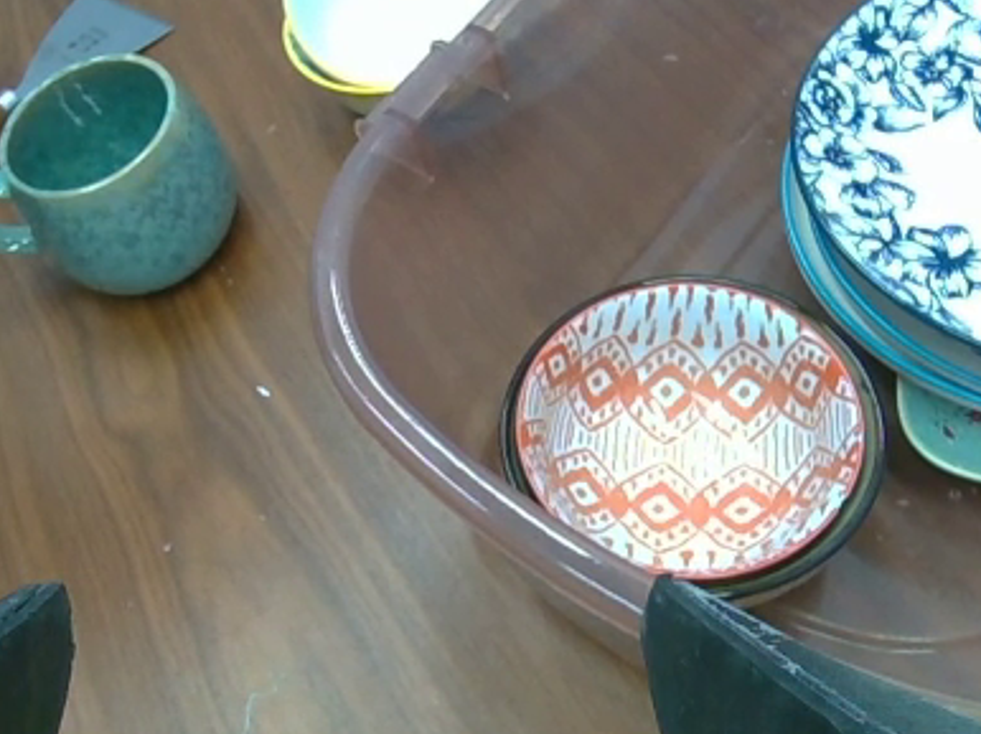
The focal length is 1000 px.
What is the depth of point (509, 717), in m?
0.389
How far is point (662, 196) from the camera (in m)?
0.478
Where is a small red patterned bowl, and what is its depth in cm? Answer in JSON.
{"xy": [690, 422], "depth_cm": 39.6}
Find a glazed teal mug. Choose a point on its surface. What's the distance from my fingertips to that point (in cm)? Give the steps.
Where the fingertips would meet: at (353, 603), depth ≈ 14.9 cm
Glazed teal mug: at (115, 186), depth ≈ 45.2 cm
Forward = object depth − fingertip depth = 45.2 − 14.9 = 30.3 cm
Right of the fingertips ≈ -11.1 cm
Down from the fingertips ≈ -15.2 cm
Distance = √(forward² + right² + down²) = √(30.3² + (-11.1)² + (-15.2)²) = 35.7 cm
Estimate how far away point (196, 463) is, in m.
0.476
